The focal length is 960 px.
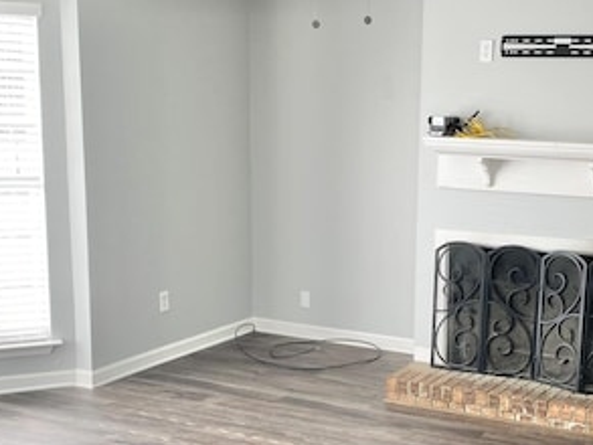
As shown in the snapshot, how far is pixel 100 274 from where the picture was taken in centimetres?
536

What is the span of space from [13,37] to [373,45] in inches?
80.7

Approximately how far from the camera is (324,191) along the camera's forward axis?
6203 mm

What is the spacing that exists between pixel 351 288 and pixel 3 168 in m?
2.21

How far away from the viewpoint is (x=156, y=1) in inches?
220

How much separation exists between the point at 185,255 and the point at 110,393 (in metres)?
1.07

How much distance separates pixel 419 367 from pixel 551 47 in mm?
1815

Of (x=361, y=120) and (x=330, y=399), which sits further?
(x=361, y=120)

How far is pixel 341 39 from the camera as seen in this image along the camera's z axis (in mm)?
6041

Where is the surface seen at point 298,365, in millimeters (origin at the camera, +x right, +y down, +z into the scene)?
(13, 856, 5753)

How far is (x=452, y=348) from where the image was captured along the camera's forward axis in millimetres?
5175

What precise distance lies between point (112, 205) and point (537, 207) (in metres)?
2.29

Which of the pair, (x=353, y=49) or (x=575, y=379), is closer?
(x=575, y=379)

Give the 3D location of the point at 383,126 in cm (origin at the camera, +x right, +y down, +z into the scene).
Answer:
(54, -58, 593)

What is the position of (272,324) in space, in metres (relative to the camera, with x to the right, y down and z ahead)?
(-0.16, 0.69, 6.52)

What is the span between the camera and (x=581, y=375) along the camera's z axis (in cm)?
470

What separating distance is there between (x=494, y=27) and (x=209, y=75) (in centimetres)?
186

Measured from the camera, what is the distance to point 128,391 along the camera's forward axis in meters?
5.26

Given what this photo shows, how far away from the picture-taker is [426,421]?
471 centimetres

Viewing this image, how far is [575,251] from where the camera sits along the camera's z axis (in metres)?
4.79
